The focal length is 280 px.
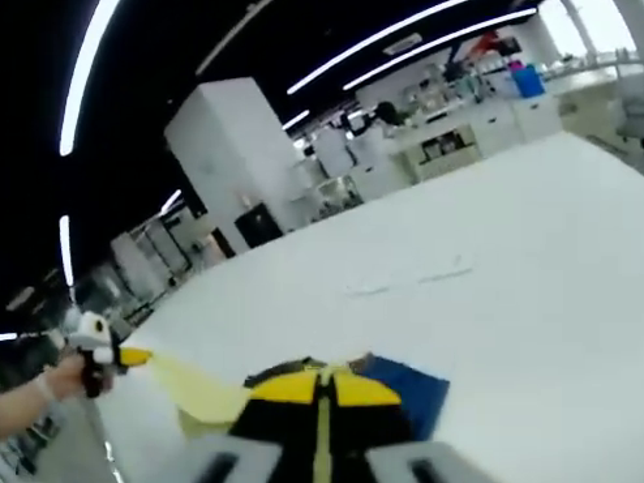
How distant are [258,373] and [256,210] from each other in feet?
8.082

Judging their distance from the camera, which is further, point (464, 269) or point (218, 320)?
point (218, 320)

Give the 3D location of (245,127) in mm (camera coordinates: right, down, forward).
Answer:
(-905, -1361, 2984)

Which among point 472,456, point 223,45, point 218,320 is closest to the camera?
point 472,456

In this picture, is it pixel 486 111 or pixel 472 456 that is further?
pixel 486 111

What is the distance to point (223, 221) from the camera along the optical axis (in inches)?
130.64

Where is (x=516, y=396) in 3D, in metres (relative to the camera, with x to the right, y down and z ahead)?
(0.198, 0.156, 0.193)

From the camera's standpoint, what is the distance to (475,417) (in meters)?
0.205

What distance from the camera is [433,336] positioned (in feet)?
1.129

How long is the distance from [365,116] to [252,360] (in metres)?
6.152

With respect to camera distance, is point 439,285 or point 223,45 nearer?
point 439,285

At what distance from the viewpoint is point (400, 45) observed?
4.532m

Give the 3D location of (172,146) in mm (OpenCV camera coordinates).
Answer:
(-2046, -1304, 3212)

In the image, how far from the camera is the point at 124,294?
184.65 inches

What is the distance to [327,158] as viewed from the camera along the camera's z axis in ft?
8.270

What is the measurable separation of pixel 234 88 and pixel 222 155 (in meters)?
0.984

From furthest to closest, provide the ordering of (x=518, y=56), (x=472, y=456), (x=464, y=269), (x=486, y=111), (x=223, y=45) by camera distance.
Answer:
(x=518, y=56) > (x=223, y=45) > (x=486, y=111) > (x=464, y=269) > (x=472, y=456)

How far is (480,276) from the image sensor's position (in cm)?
39.0

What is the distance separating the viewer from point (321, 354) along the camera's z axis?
43.8cm

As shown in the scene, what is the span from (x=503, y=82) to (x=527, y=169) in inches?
73.65

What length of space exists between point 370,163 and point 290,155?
4.717 feet

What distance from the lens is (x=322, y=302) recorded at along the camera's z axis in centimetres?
59.9

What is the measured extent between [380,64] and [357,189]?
429.3 centimetres
